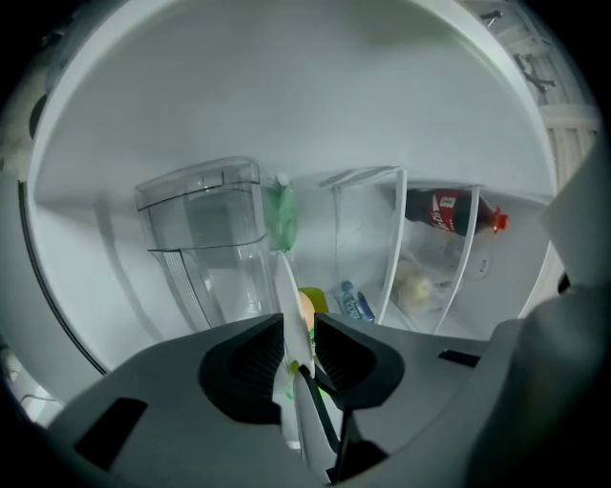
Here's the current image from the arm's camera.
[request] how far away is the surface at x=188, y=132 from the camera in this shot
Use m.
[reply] about 0.047 m
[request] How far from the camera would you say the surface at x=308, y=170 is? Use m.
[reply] about 0.181 m
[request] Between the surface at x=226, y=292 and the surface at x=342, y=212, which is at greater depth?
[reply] the surface at x=342, y=212
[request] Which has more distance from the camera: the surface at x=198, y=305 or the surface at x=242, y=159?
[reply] the surface at x=198, y=305
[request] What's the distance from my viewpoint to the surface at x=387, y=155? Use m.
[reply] about 0.110 m
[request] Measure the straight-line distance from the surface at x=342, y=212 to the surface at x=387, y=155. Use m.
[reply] about 0.322 m
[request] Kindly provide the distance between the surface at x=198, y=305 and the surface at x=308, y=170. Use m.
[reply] about 0.216 m
